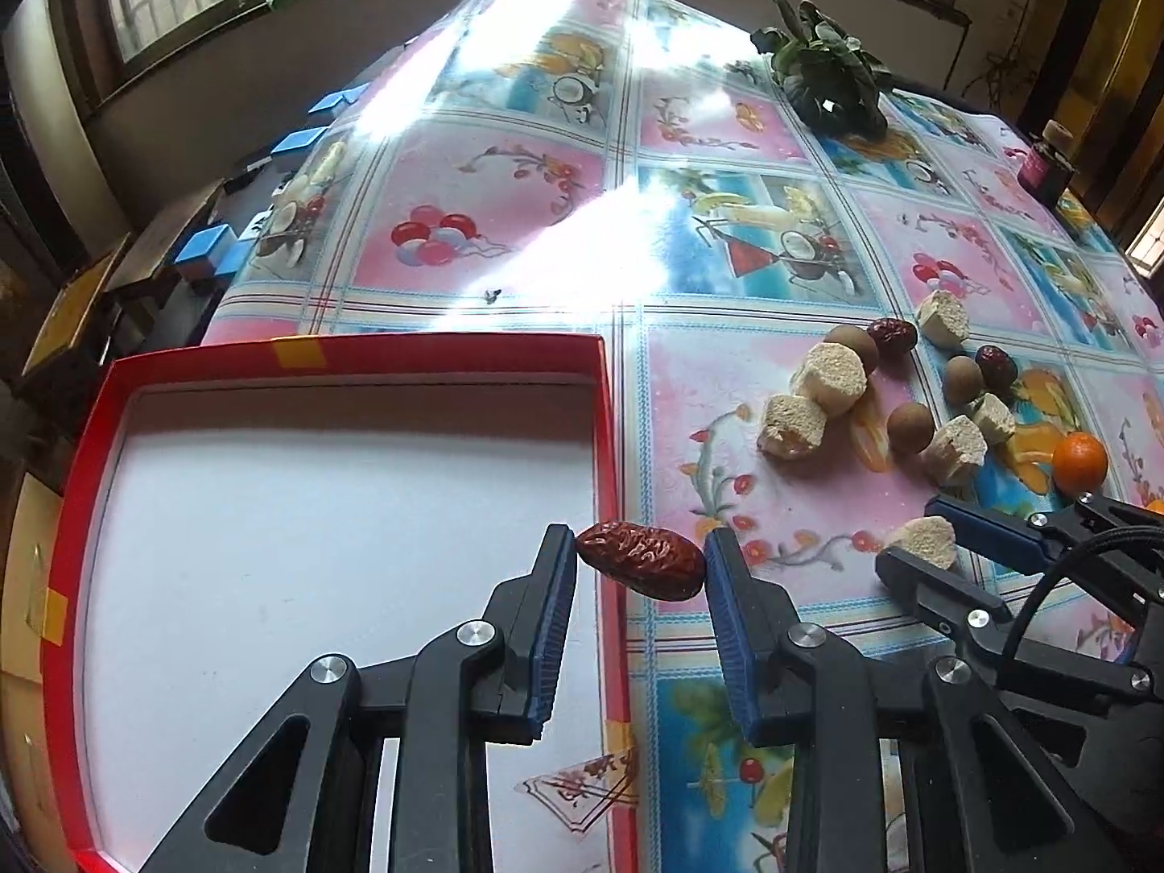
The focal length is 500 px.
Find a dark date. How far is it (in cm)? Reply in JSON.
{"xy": [654, 562], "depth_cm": 11.3}
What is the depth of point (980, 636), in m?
0.11
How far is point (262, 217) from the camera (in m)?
0.23
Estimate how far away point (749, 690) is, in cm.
7.2
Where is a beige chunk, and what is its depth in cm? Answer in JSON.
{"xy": [829, 377], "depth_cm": 18.0}
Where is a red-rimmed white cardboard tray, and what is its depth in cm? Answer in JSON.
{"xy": [274, 504], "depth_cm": 15.3}
